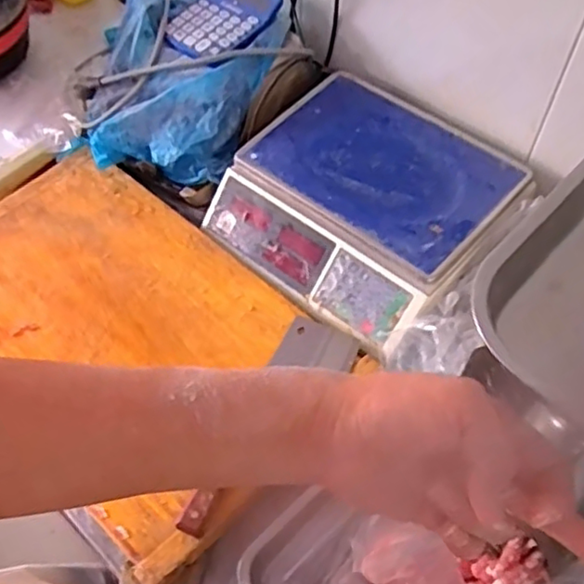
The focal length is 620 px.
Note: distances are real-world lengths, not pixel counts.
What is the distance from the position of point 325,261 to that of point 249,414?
50.4 cm

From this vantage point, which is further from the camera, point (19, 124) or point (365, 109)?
point (19, 124)

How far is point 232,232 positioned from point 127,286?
0.539 feet

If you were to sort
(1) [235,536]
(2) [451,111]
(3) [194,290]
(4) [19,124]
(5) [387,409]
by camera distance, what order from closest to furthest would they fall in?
1. (5) [387,409]
2. (1) [235,536]
3. (3) [194,290]
4. (2) [451,111]
5. (4) [19,124]

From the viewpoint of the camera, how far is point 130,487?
1.098ft

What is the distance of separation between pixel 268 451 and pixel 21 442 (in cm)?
13.1

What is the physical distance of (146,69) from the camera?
93.1 cm

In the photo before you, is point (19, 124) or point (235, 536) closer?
point (235, 536)

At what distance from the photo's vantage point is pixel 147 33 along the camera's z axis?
93.8 cm

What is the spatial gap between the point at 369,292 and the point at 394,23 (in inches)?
15.40

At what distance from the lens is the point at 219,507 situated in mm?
634

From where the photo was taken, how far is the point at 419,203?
32.04 inches

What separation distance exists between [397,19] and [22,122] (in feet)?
2.033

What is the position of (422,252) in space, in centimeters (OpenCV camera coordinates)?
(15.6, -4.4, 76.9)

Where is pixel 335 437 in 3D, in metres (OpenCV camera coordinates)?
(0.023, 0.078, 0.326)

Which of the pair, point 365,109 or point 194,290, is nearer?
point 194,290

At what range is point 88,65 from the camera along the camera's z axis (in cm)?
109.7

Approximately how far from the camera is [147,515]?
0.635 m

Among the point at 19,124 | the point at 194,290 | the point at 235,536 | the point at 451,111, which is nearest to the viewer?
the point at 235,536

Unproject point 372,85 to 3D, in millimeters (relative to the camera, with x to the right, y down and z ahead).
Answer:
(117, -298, 979)

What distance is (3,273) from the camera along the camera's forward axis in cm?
84.8

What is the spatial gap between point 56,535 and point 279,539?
45.45 inches

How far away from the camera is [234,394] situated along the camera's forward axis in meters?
0.327
